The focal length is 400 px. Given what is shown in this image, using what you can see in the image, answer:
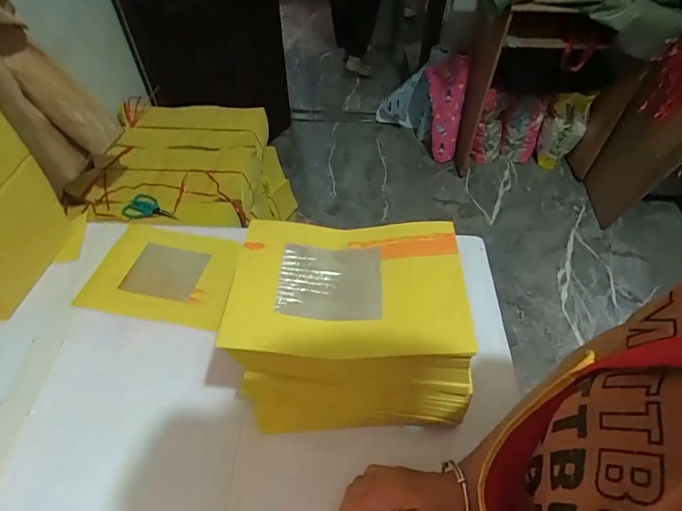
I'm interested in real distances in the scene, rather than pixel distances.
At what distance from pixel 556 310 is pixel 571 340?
13.8 cm

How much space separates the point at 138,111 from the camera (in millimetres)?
1312

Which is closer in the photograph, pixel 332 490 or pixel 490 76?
pixel 332 490

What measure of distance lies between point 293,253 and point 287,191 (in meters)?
1.284

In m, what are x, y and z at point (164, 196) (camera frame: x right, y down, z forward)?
(-0.479, -0.160, 1.095)

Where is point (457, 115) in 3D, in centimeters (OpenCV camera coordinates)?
(60.2, -72.5, 208.6)

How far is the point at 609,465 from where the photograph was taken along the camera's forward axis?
197mm

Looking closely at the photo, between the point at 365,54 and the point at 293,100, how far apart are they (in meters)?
0.564

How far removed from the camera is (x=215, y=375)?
0.484 m

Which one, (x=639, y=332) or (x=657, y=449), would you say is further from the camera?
(x=639, y=332)

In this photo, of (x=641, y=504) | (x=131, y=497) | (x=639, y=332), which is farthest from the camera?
(x=131, y=497)

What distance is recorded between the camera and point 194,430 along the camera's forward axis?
0.444 m

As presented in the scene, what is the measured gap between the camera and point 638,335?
0.231m

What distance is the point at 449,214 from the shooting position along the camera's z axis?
1.982m

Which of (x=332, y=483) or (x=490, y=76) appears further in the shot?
(x=490, y=76)

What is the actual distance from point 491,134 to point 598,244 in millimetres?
749

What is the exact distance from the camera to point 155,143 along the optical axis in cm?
134.6

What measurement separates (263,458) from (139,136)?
1223mm

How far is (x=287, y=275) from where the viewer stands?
40.8 centimetres

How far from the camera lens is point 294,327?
366 millimetres

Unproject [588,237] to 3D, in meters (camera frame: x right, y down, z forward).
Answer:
(1.154, -0.083, 1.877)

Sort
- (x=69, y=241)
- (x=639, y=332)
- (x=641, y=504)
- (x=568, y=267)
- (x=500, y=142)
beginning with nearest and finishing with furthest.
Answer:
(x=641, y=504) < (x=639, y=332) < (x=69, y=241) < (x=568, y=267) < (x=500, y=142)

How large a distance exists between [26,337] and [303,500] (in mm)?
420
